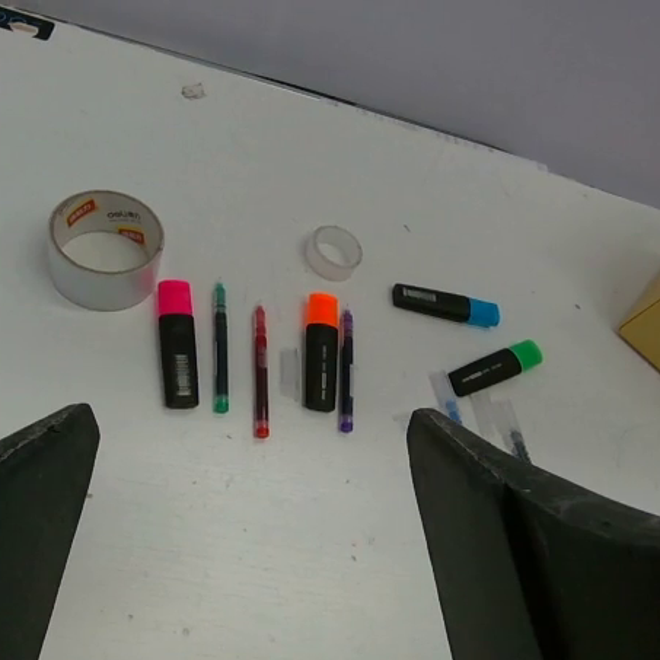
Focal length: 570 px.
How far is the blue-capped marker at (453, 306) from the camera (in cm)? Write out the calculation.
Real size ≈ 10.6 cm
Edges: (392, 294), (498, 316)
Size in pixels = √((498 - 392)² + (316 - 294)²) = 108 px
Distance = focal length · real size / size in pixels = 570 · 10.6 / 108 = 55.9 cm
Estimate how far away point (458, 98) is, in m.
0.699
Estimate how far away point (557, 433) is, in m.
0.511
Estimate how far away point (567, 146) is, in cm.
74.6
